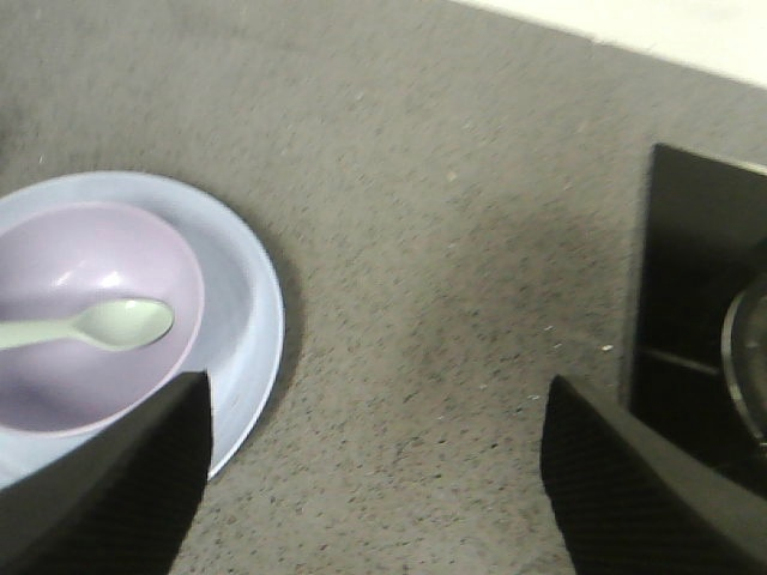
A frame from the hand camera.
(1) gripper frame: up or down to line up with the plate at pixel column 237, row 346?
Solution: down
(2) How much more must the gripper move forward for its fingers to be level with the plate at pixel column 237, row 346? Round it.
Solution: approx. 22 centimeters
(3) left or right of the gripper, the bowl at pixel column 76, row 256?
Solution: left
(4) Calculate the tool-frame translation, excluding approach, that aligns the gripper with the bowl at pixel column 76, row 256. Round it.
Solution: left 18 centimeters; down 5 centimeters
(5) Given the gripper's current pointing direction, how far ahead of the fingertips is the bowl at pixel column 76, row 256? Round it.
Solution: approx. 24 centimeters
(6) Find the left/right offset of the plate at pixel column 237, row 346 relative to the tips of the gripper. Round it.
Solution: left 9 centimeters
